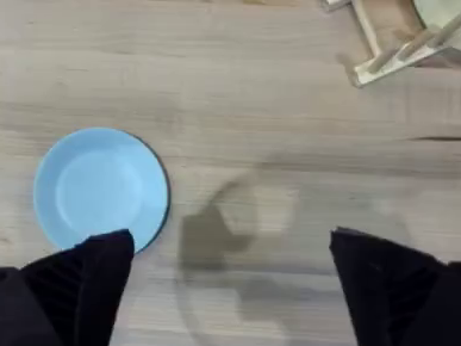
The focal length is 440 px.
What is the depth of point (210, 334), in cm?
38.0
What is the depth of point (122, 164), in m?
0.371
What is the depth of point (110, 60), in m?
0.372
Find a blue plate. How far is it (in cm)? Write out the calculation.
Location: (101, 190)
Opposite edges: (34, 186), (169, 192)
Apparent size = sqrt((169 - 34)^2 + (192 - 186)^2) = 135 px
Actual size: about 11.6 cm
Distance = focal length * actual size / apparent size = 440 * 11.6 / 135 = 37.8 cm
